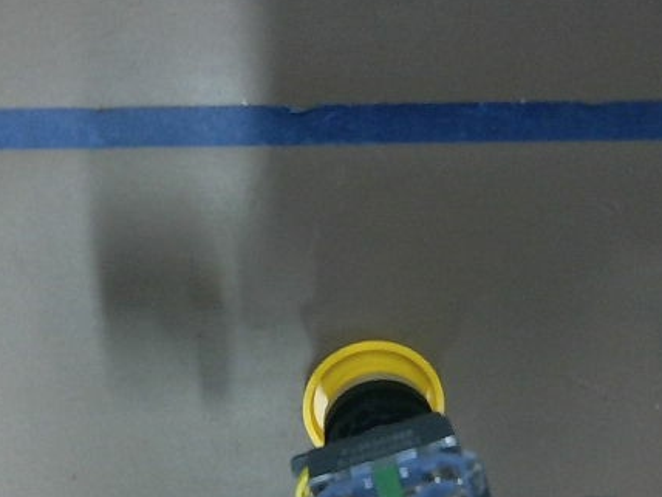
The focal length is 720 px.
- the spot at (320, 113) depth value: 180 mm
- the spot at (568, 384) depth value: 204 mm
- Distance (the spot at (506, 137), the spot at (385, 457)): 87 mm
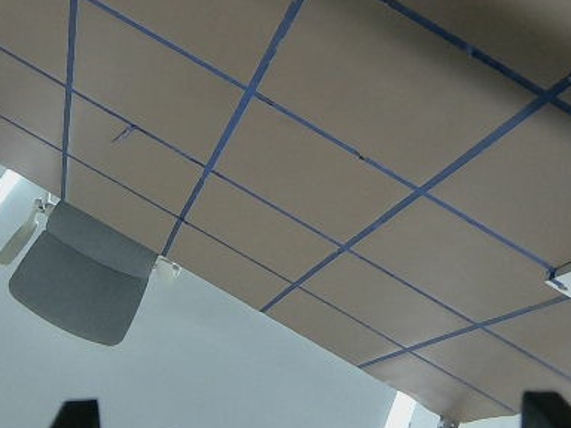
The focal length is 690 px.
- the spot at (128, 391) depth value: 1878 mm
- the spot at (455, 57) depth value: 634 mm
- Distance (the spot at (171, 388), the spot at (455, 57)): 1477 mm
